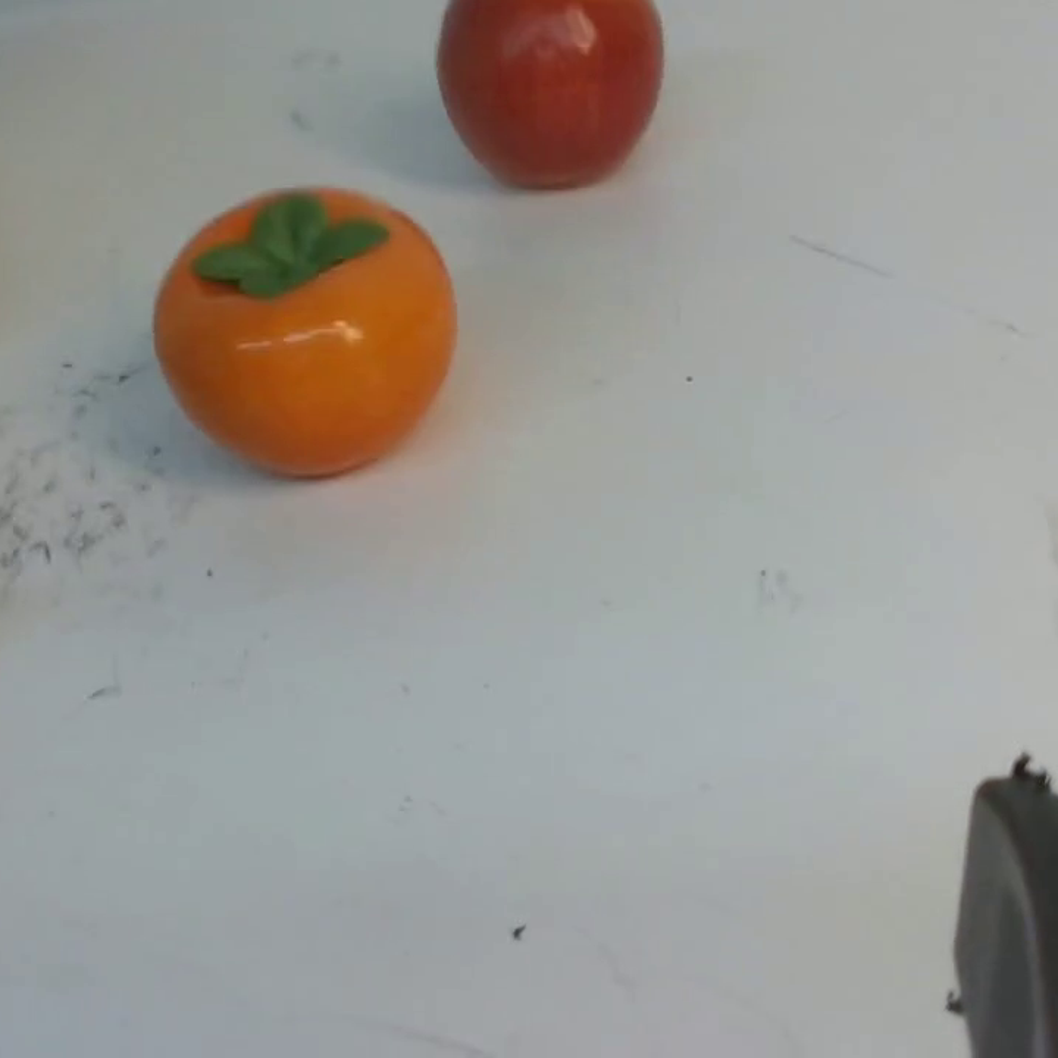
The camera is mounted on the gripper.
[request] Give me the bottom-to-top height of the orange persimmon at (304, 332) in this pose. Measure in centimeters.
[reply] 5.8
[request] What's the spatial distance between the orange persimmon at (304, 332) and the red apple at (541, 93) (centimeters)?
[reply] 15.3
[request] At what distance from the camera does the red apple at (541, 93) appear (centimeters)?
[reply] 43.5
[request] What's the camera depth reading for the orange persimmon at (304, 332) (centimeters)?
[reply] 33.0
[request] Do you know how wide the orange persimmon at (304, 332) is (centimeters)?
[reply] 7.9
